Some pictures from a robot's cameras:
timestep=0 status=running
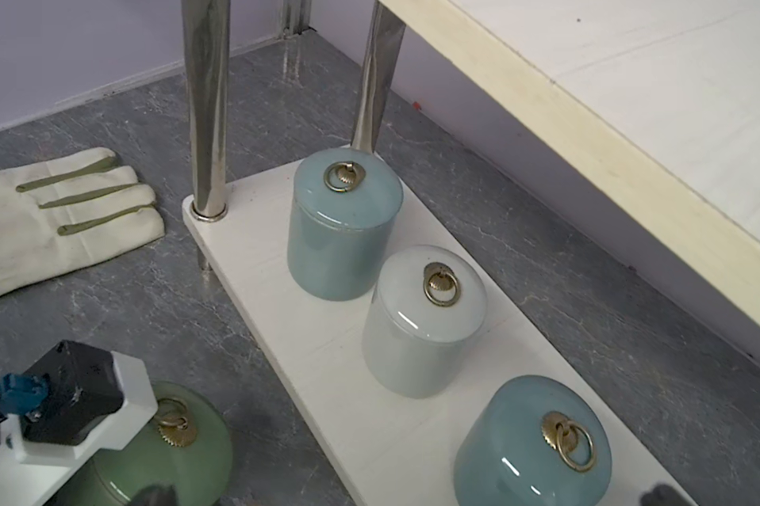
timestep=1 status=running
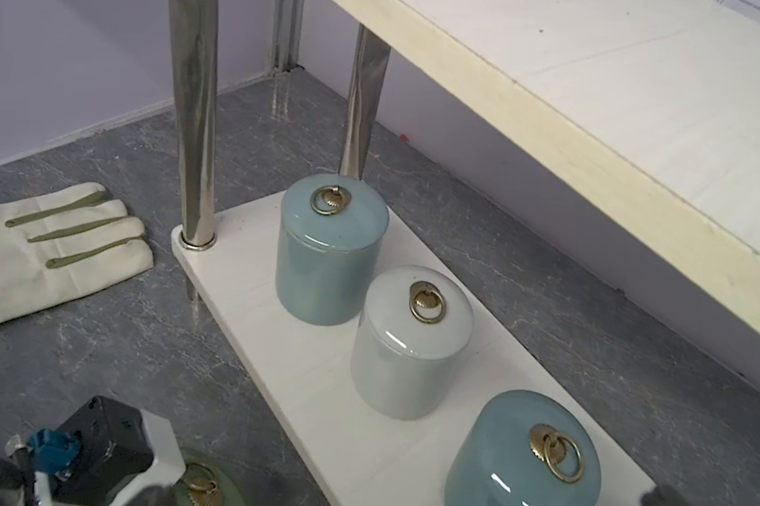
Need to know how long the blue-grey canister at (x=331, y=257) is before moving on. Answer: 11.1 centimetres
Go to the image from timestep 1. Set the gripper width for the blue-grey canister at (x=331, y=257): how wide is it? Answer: 7.1 centimetres
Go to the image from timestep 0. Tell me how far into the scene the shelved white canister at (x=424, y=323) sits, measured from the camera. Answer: 33.4 centimetres
